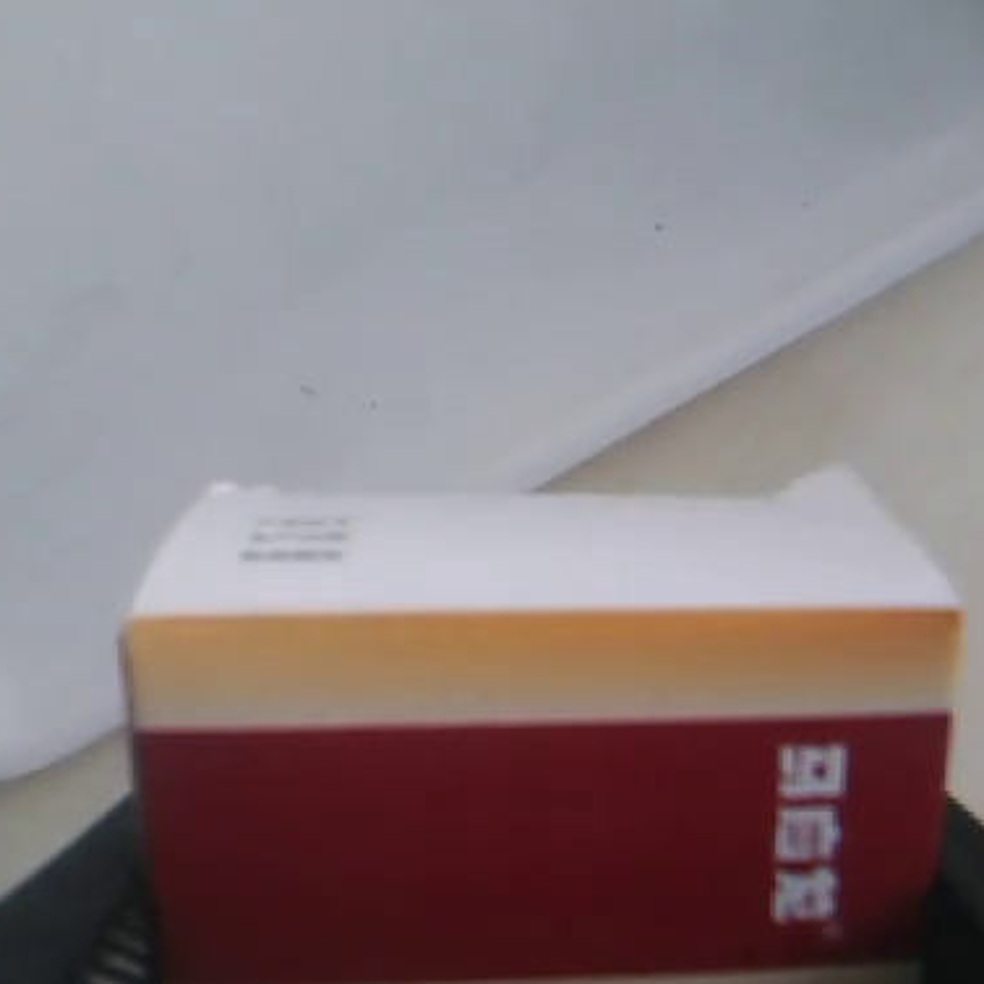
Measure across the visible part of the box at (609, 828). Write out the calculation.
Real size ≈ 5.7 cm
Opposite edges: (144, 828), (940, 828)
Apparent size = 940 - 144 = 796 px
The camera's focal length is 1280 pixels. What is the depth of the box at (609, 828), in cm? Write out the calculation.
Distance from the camera = focal length * real size / apparent size = 1280 * 5.7 / 796 = 9.2 cm
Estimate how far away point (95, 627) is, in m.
0.228
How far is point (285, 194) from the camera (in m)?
0.232
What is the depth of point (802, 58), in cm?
24.1
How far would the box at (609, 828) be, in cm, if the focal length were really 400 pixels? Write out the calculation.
Distance from the camera = focal length * real size / apparent size = 400 * 5.7 / 796 = 2.9 cm
